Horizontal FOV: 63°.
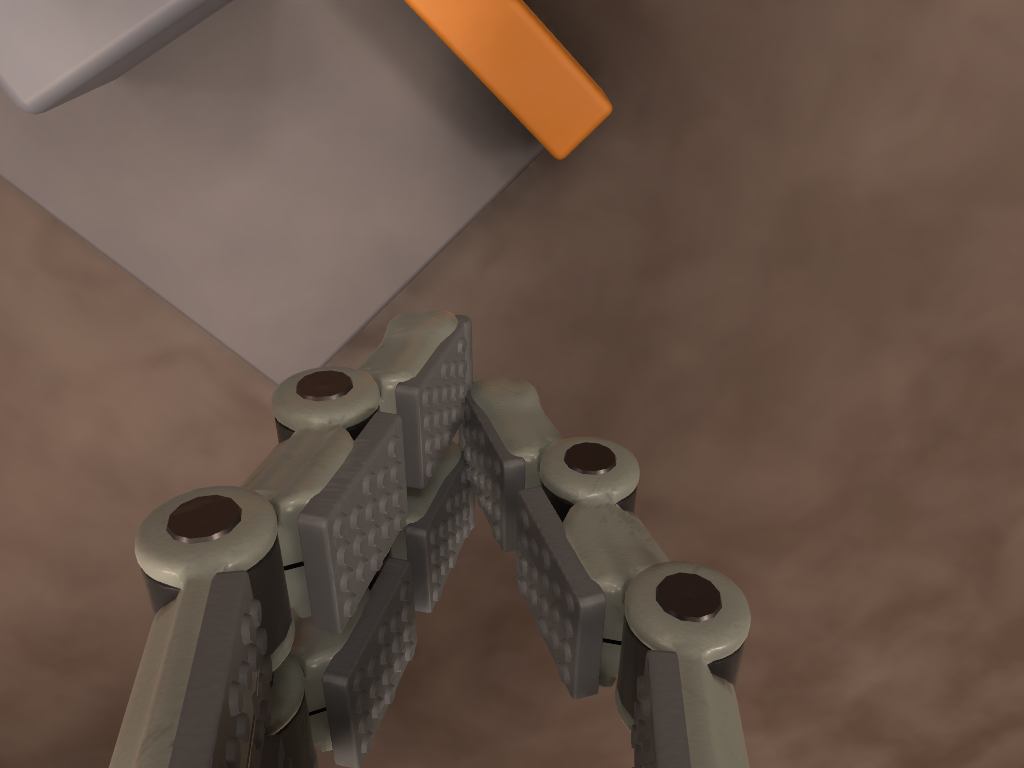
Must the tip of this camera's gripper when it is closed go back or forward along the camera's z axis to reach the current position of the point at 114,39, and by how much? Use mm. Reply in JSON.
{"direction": "forward", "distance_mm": 33}

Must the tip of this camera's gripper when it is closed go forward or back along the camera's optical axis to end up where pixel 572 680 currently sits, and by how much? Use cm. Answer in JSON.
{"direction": "back", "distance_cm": 3.8}

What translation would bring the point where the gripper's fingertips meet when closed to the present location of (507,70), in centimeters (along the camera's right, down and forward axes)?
(0.7, -8.9, 6.4)

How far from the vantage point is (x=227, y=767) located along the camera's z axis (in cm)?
6.8

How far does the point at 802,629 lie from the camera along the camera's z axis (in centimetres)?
36.1

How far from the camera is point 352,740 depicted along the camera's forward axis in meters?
0.111

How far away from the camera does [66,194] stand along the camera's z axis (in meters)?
0.245

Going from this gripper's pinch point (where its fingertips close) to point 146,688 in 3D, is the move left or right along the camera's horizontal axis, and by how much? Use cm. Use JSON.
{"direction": "left", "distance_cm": 2.6}

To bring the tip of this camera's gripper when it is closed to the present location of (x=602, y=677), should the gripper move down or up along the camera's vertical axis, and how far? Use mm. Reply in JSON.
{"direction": "down", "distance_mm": 29}

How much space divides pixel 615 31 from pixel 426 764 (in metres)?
0.334

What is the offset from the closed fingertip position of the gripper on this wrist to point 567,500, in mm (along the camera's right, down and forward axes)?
(16, 7, -26)

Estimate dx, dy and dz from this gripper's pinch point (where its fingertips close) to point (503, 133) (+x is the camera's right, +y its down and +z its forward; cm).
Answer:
(0.6, -8.3, 9.5)

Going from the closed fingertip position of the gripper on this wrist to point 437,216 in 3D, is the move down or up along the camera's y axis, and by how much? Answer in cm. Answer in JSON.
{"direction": "up", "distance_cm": 6.1}

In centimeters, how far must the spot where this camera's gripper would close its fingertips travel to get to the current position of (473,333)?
14.2

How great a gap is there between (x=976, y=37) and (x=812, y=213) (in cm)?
6.5

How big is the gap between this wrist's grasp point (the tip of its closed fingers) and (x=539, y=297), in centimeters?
14.0

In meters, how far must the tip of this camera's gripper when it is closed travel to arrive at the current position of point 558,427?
0.162

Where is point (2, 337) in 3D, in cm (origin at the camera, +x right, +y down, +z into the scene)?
(-17.2, -1.6, 28.1)

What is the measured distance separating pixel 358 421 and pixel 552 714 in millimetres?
311

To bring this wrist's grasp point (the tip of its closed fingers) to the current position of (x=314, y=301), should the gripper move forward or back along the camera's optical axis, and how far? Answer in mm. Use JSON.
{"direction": "forward", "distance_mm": 119}
